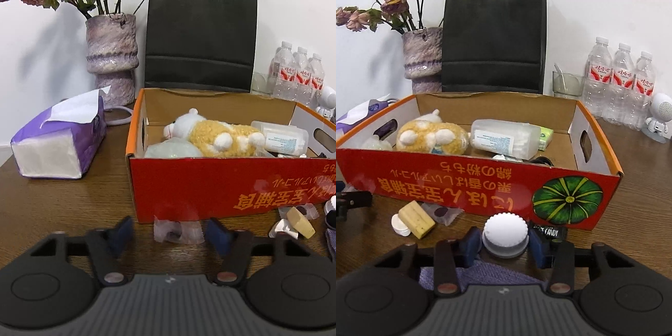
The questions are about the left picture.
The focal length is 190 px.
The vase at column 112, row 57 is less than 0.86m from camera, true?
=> Yes.
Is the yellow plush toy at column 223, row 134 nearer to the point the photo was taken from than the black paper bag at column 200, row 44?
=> Yes.
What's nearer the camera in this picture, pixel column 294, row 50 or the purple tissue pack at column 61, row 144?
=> The purple tissue pack at column 61, row 144.
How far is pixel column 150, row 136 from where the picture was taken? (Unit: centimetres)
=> 31.4cm.
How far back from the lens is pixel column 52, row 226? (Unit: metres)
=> 0.162m.
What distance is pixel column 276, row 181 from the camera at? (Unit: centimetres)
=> 15.0cm.
